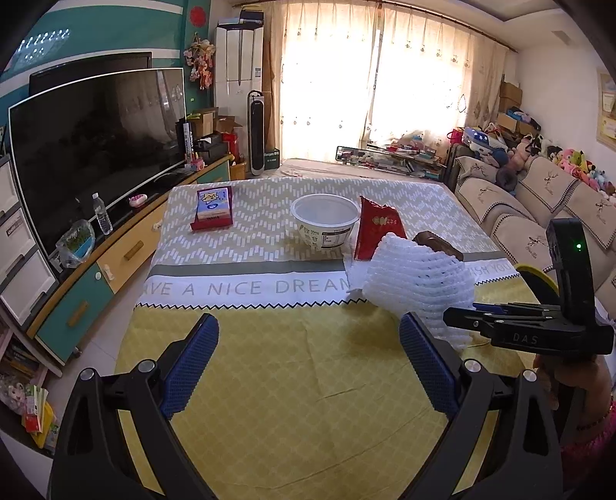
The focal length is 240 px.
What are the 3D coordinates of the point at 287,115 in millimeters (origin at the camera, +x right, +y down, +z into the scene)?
(-229, -1692, 2545)

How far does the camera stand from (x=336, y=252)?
1.069 feet

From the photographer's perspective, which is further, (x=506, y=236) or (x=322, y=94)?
(x=322, y=94)

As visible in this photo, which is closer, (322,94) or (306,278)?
(306,278)

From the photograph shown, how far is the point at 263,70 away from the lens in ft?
6.789

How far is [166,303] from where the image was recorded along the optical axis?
0.235m

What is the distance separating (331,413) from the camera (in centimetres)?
16.0

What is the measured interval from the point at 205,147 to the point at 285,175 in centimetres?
76.8

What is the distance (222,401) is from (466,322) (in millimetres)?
226

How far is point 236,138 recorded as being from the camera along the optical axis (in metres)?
2.097

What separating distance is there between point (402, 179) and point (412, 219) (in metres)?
2.055

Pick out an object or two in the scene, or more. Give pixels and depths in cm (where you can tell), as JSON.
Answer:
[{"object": "bowl", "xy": [325, 223]}, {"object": "sofa", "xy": [538, 215]}, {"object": "red holder", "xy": [214, 208], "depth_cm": 35.1}, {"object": "tray", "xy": [438, 246], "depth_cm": 22.4}, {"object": "cloth-covered table", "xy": [270, 385], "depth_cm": 17.9}, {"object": "wrapper", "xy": [375, 231], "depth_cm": 29.9}]

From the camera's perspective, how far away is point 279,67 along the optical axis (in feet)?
7.089

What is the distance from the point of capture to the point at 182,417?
141 mm

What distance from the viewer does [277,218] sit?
15.24 inches

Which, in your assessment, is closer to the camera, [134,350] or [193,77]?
[134,350]

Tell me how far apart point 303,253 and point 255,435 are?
23.2 centimetres

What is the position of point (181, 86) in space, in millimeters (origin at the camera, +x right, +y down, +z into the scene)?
(-1019, -1380, 1387)
